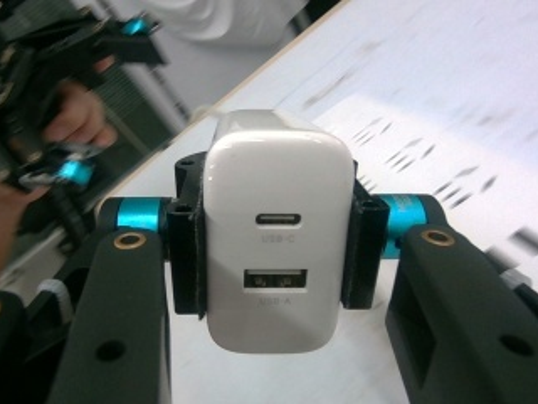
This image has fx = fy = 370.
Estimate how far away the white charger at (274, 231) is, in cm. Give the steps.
Real size ≈ 3.0 cm
Edge pixels: (207, 231), (345, 231)
Size in the image = 345 - 207 = 138 px
Distance from the camera = focal length * real size / size in the image = 370 * 3.0 / 138 = 8.0 cm
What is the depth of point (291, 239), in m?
0.08
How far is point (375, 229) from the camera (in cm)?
8.1
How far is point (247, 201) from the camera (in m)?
0.08
